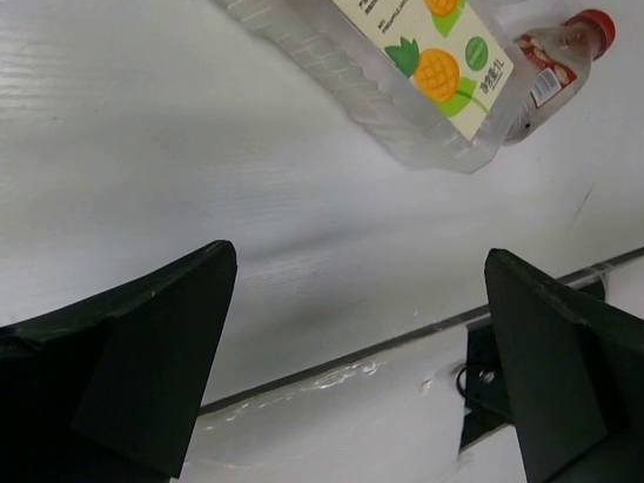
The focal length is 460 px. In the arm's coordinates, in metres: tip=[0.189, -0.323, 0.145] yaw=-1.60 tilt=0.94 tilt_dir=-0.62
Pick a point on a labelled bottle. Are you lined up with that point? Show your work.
Labelled bottle: pixel (388, 25)
Where the gripper would land if lowered vertically: (223, 206)
Gap right in the picture ~ 0.048 m
Gap up in the picture ~ 0.087 m
Picture right, in the arm's axes = (cos(yaw), sin(yaw)) = (cos(-1.60), sin(-1.60)) = (-0.029, -1.000)
Picture up, in the arm's axes = (-sin(yaw), cos(yaw)) = (1.000, -0.029)
Move = gap right * picture right + gap up * picture up = 0.048 * (-0.029, -1.000) + 0.087 * (1.000, -0.029) = (0.086, -0.051) m
Goal = tip + move = (0.189, -0.323) + (0.086, -0.051) = (0.275, -0.374) m
Length of the move = sqrt(0.086**2 + (-0.051)**2) = 0.100 m
Lined up (within 0.02 m)? 0.100 >= 0.02, so no
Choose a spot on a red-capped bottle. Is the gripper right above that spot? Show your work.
Red-capped bottle: pixel (567, 51)
Where the gripper would land if lowered vertically: (223, 206)
Gap right in the picture ~ 0.243 m
Gap up in the picture ~ 0.102 m
Picture right, in the arm's axes = (cos(yaw), sin(yaw)) = (cos(-1.60), sin(-1.60)) = (-0.029, -1.000)
Picture up, in the arm's axes = (-sin(yaw), cos(yaw)) = (1.000, -0.029)
Move = gap right * picture right + gap up * picture up = 0.243 * (-0.029, -1.000) + 0.102 * (1.000, -0.029) = (0.095, -0.246) m
Goal = tip + move = (0.189, -0.323) + (0.095, -0.246) = (0.284, -0.569) m
Length of the move = sqrt(0.095**2 + (-0.246)**2) = 0.264 m
Lined up (within 0.02 m)? 0.264 >= 0.02, so no
